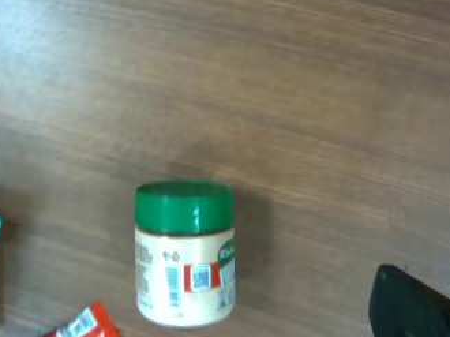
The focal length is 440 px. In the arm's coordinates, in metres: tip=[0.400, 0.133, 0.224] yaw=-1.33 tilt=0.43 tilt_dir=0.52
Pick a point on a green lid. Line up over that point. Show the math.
Green lid: at (182, 206)
Where the gripper would land: (224, 166)
Gap right in the picture ≈ -0.023 m
Gap up in the picture ≈ -0.018 m
Picture right, in the arm's axes = (cos(yaw), sin(yaw)) = (cos(-1.33), sin(-1.33)) = (0.238, -0.971)
Picture up, in the arm's axes = (-sin(yaw), cos(yaw)) = (0.971, 0.238)
Move = gap right * picture right + gap up * picture up = -0.023 * (0.238, -0.971) + (-0.018) * (0.971, 0.238) = (-0.023, 0.018) m
Target = tip + move = (0.400, 0.133) + (-0.023, 0.018) = (0.377, 0.151) m
Distance to move = sqrt((-0.023)^2 + 0.018^2) = 0.029 m
Lined up before moving (within 0.02 m)? 0.029 >= 0.02, so no
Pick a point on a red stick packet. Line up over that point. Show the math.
Red stick packet: at (87, 334)
Where the gripper would land: (224, 166)
Gap right in the picture ≈ -0.105 m
Gap up in the picture ≈ -0.135 m
Picture right, in the arm's axes = (cos(yaw), sin(yaw)) = (cos(-1.33), sin(-1.33)) = (0.238, -0.971)
Picture up, in the arm's axes = (-sin(yaw), cos(yaw)) = (0.971, 0.238)
Move = gap right * picture right + gap up * picture up = -0.105 * (0.238, -0.971) + (-0.135) * (0.971, 0.238) = (-0.156, 0.070) m
Target = tip + move = (0.400, 0.133) + (-0.156, 0.070) = (0.244, 0.203) m
Distance to move = sqrt((-0.156)^2 + 0.070^2) = 0.171 m
Lined up before moving (within 0.02 m)? 0.171 >= 0.02, so no
